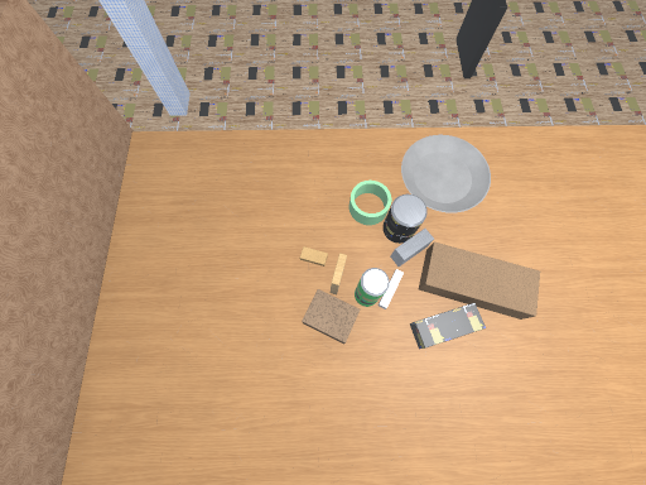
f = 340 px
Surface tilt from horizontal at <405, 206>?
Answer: roughly 0°
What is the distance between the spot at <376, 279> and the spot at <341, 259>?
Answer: roughly 3.3 inches
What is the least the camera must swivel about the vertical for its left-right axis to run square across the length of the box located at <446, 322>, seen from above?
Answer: roughly 73°
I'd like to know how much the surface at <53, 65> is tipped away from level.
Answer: roughly 90°
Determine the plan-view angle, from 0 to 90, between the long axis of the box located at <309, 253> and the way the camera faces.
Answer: roughly 74°
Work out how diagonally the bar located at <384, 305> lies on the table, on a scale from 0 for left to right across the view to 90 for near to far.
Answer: roughly 61°
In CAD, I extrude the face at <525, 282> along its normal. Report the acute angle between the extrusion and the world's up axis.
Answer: roughly 0°
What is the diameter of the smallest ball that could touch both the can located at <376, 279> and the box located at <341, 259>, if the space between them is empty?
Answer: roughly 1.4 inches
